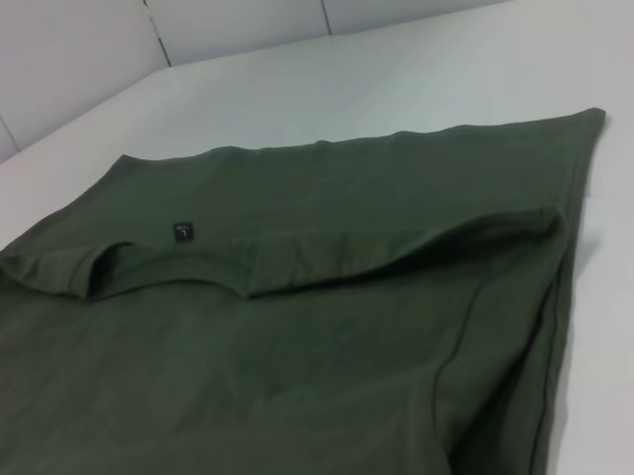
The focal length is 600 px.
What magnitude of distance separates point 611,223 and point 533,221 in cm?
4.7

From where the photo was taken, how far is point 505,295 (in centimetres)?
32.5

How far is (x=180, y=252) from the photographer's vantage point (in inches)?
18.88

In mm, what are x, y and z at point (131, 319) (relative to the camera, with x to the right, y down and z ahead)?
(-133, 55, 418)

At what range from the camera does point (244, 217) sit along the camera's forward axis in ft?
1.676

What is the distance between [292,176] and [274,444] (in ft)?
1.051

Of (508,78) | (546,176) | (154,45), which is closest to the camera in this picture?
(546,176)

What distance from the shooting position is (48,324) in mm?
446

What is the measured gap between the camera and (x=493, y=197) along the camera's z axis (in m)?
0.423

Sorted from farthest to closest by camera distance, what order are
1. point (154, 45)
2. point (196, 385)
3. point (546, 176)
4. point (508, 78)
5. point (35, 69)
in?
point (154, 45), point (35, 69), point (508, 78), point (546, 176), point (196, 385)

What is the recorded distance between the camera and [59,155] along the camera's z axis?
853 mm

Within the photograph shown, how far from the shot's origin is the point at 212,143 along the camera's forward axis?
0.712m

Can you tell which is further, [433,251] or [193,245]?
[193,245]

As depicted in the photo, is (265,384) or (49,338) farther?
(49,338)

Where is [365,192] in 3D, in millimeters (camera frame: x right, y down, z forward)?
(34, -39, 487)

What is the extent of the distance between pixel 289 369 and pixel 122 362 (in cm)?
11.9

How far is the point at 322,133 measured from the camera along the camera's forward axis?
0.639 meters

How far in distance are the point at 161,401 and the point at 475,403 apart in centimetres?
17.1

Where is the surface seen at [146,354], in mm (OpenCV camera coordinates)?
(-110, 72, 376)

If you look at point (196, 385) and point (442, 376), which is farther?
point (196, 385)

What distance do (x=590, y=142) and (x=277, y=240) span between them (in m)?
0.245

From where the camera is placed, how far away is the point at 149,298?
0.437m

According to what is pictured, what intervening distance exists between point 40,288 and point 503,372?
1.243ft
